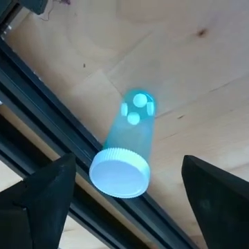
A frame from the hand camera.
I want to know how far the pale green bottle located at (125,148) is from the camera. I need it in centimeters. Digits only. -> 9.5
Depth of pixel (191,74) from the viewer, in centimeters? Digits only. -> 12.4
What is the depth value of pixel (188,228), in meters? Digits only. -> 0.228
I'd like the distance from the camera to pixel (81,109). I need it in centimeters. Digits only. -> 15.4
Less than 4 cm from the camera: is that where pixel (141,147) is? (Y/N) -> N
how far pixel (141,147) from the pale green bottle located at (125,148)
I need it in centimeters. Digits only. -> 1.0
